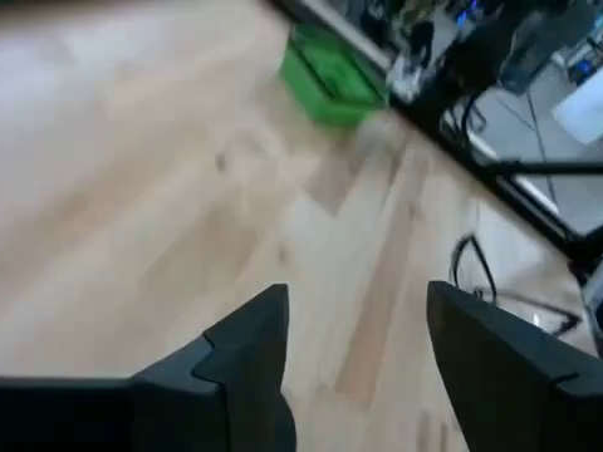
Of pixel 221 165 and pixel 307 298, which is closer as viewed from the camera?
pixel 307 298

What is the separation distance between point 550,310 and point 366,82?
0.384 metres

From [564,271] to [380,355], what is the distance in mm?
467

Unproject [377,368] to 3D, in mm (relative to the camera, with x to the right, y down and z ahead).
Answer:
(58, 109, 308)

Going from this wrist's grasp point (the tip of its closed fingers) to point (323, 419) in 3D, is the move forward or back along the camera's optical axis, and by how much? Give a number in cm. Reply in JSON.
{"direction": "forward", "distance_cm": 15.1}

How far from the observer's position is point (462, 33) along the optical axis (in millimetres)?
555

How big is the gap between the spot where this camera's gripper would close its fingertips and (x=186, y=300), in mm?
177

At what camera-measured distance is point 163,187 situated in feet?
0.997

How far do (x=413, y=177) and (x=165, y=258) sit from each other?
36.0 cm

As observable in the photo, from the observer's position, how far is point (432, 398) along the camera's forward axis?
32.0 centimetres

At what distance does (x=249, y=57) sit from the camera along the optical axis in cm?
48.4

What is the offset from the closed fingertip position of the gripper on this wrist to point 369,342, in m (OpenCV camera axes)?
(0.040, 0.072, 0.211)

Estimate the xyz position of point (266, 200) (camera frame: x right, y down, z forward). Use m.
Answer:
(-0.029, -0.022, 0.354)

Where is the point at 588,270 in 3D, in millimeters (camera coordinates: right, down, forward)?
(465, 72, 635)

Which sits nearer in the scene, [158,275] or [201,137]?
[158,275]

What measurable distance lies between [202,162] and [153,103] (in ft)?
0.227

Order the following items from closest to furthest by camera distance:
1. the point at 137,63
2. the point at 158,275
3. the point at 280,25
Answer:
the point at 158,275 < the point at 137,63 < the point at 280,25

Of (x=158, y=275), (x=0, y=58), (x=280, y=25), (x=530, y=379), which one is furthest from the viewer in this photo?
(x=280, y=25)

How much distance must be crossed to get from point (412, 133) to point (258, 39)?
259mm

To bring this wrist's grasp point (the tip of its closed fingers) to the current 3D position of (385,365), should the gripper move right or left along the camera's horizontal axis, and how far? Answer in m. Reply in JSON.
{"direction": "right", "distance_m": 0.051}

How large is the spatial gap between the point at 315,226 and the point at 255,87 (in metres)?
0.188

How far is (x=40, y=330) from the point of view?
209 mm

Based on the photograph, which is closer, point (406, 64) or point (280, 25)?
point (280, 25)

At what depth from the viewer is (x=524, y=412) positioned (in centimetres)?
6.2

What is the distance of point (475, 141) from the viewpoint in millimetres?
727

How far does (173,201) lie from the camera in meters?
0.302

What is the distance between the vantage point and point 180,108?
36.5 centimetres
